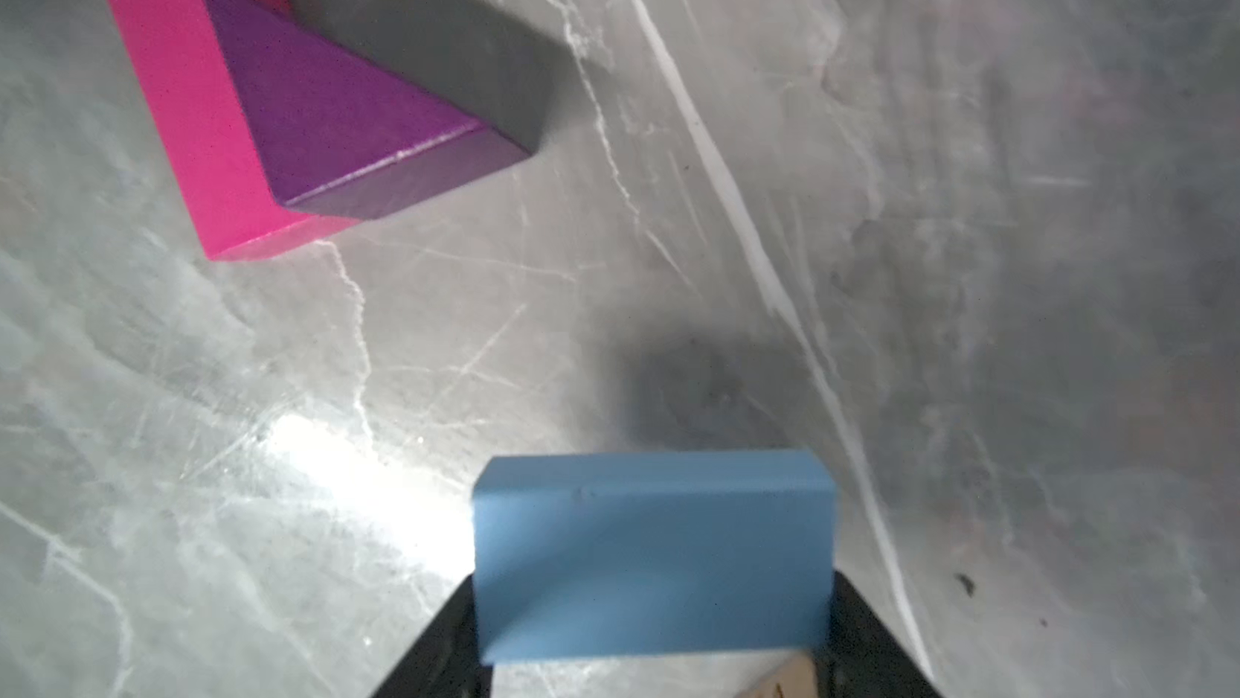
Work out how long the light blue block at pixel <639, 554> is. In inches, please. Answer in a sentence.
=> Judging from the image, the light blue block at pixel <639, 554> is about 2.3 inches long.
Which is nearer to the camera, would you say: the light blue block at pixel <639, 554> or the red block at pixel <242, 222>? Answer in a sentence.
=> Of the red block at pixel <242, 222> and the light blue block at pixel <639, 554>, the one nearer the lens is the light blue block.
